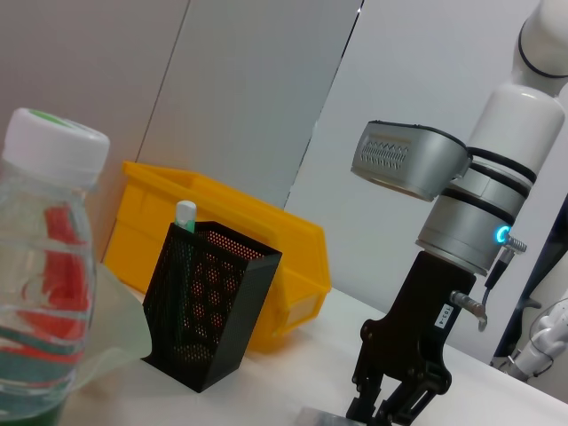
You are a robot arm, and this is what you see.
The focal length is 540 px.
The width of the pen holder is 9.4cm.
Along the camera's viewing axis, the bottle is 18.5cm out.
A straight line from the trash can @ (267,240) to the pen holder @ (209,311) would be 10.4cm long.
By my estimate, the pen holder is 40.0cm from the camera.
